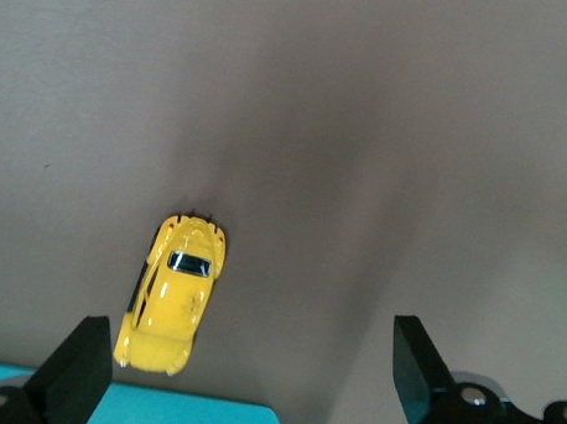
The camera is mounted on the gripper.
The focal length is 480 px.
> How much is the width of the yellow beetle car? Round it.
5 centimeters.
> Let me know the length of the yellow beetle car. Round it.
10 centimeters.
